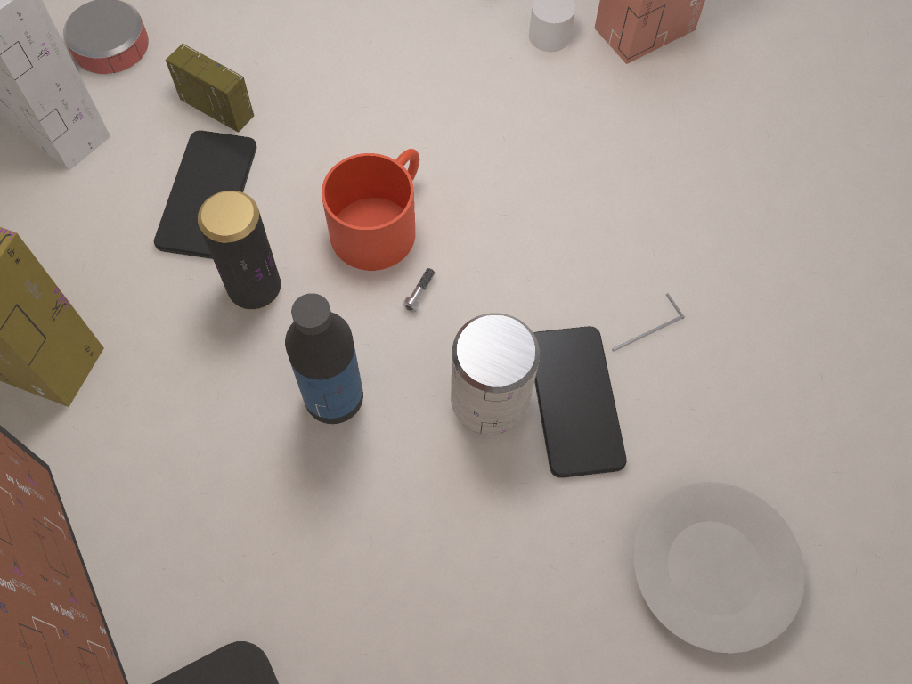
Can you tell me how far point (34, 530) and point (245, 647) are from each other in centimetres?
23.9

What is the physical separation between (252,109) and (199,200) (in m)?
0.124

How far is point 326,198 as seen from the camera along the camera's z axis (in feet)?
3.000

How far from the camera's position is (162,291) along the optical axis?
36.92 inches

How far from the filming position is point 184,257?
3.132 feet

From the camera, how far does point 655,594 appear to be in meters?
0.805

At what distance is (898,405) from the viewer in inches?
35.33

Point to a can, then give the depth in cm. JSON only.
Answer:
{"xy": [240, 248], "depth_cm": 82.6}

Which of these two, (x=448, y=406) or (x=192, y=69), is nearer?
(x=448, y=406)

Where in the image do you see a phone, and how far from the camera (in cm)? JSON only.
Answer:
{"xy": [197, 183], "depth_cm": 98.4}

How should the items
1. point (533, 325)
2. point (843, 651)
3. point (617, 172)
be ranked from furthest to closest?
point (617, 172)
point (533, 325)
point (843, 651)

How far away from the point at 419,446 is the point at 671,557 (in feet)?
0.801

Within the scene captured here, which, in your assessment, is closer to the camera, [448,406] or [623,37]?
[448,406]

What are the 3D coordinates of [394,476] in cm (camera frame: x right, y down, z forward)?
(-5.5, 12.2, 86.0)

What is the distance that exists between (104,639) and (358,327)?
0.377 m

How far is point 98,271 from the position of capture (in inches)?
37.27

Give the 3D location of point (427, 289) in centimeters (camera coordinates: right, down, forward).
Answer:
(-2.9, -5.3, 94.4)

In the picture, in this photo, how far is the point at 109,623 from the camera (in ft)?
2.628

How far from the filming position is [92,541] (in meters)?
0.831
